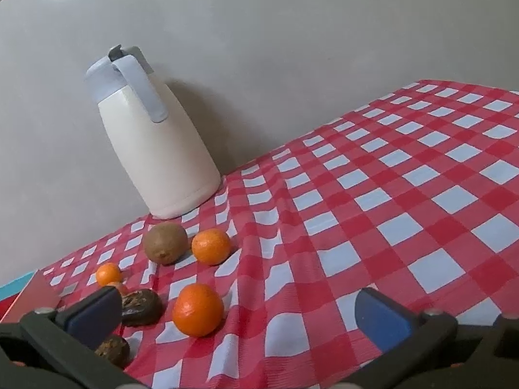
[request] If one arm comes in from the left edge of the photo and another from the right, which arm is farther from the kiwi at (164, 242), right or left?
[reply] Right
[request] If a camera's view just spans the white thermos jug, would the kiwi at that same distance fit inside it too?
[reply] Yes
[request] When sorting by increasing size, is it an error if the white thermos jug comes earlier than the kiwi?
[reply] Yes
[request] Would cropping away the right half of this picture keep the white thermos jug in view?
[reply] Yes
